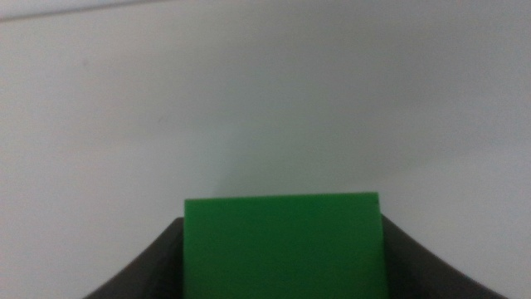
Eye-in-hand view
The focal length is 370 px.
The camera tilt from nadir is 11 deg.
